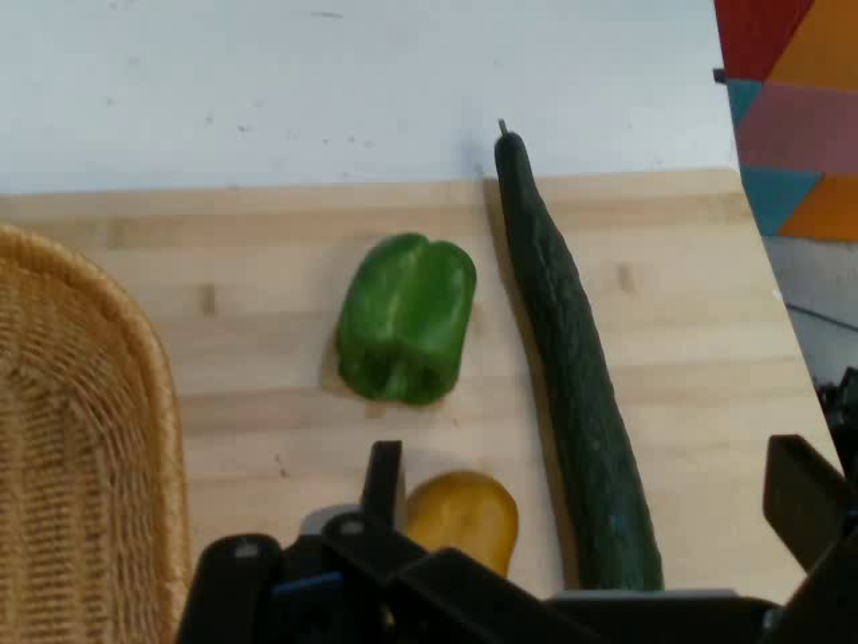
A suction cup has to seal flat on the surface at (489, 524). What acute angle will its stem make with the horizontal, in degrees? 76 deg
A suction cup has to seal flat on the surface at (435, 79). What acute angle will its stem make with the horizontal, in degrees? 90 deg
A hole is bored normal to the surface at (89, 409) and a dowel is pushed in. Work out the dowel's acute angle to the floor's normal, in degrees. 20 deg
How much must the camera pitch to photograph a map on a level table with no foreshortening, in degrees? 32 deg
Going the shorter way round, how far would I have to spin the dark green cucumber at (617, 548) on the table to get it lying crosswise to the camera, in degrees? 82 deg
